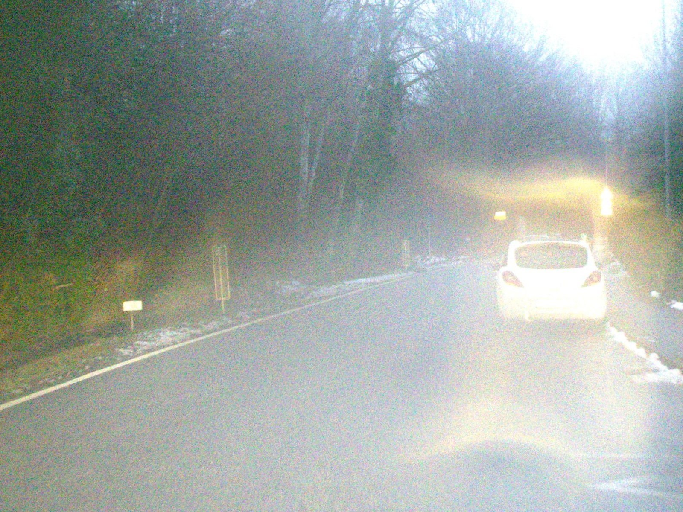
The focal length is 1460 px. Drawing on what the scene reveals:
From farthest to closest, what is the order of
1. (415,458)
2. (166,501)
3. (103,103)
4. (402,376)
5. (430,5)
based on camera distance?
(430,5) > (103,103) > (402,376) > (415,458) > (166,501)

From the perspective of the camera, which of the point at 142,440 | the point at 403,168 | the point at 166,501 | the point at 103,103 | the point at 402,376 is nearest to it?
the point at 166,501

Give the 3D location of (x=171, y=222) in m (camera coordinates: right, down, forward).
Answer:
(-3.76, -0.75, 32.48)

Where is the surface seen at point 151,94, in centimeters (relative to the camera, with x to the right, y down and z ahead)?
(-346, -292, 2669)

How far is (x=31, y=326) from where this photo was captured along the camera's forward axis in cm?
2284

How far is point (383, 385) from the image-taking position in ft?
48.4

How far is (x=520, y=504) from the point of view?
27.6 ft

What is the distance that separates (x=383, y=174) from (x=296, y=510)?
170 feet

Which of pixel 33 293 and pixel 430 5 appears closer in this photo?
pixel 33 293

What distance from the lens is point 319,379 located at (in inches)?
612

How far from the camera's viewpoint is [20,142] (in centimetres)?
1995

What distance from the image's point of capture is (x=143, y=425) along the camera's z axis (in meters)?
11.9

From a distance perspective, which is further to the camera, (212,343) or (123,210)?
(123,210)

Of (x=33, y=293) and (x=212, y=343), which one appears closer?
(x=212, y=343)

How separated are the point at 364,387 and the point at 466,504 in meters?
6.82

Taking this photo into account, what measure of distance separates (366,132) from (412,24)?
6189 millimetres

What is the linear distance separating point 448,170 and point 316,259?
856 inches

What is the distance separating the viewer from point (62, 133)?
2103 cm

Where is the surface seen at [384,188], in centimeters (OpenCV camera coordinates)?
(176, -275, 5988)

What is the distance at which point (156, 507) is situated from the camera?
27.3 feet

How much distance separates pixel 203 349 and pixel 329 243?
3228 cm

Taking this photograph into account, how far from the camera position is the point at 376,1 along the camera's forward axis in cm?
5178

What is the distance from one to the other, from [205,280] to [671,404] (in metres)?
23.2
